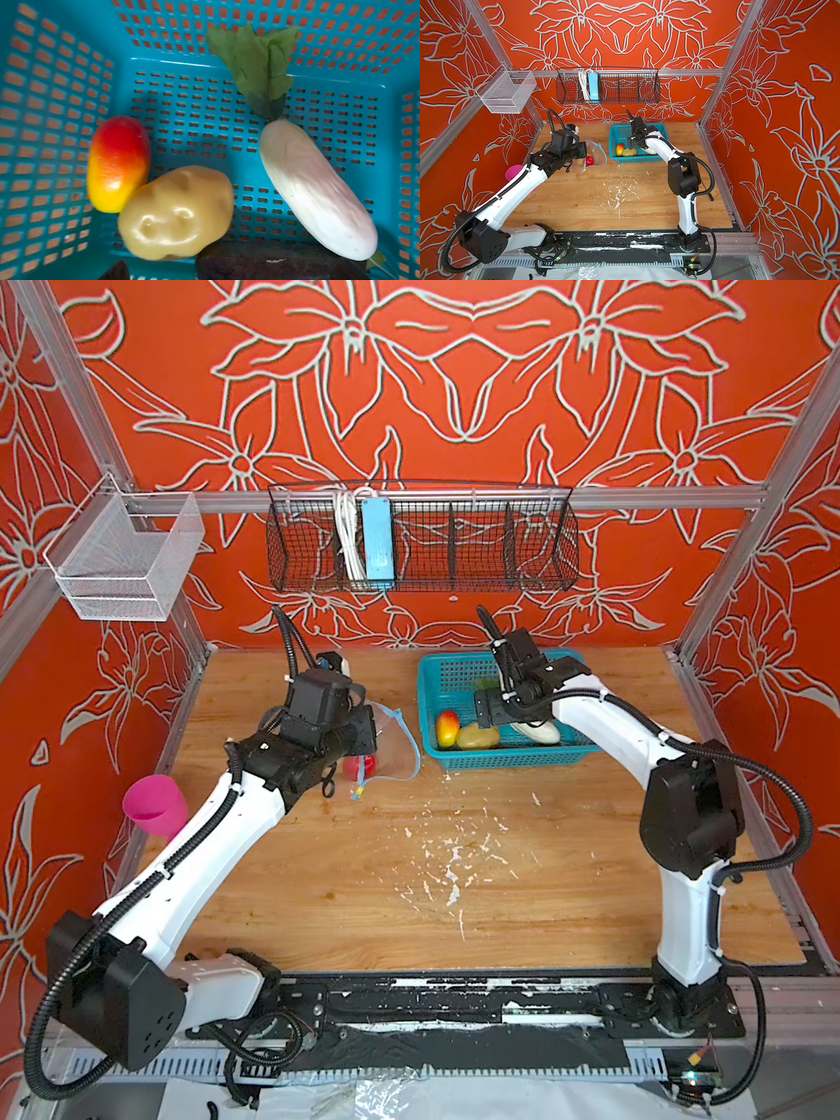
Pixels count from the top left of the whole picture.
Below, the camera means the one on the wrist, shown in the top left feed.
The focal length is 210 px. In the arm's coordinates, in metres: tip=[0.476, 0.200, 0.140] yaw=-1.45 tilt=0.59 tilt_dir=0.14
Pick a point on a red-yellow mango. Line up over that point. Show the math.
Red-yellow mango: pixel (116, 162)
Where the gripper would land: (231, 226)
Offset right in the picture ≈ -0.092 m
Offset up in the picture ≈ 0.049 m
Picture right, in the arm's axes = (cos(yaw), sin(yaw)) = (cos(-1.45), sin(-1.45)) = (0.121, -0.993)
Picture up, in the arm's axes = (-sin(yaw), cos(yaw)) = (0.993, 0.121)
Move = offset right × picture right + offset up × picture up = -0.092 × (0.121, -0.993) + 0.049 × (0.993, 0.121) = (0.038, 0.097) m
Target = tip + move = (0.476, 0.200) + (0.038, 0.097) = (0.514, 0.297) m
Length of the move = √(0.038² + 0.097²) = 0.104 m
Lined up to begin with (within 0.02 m)? 0.104 ≥ 0.02, so no
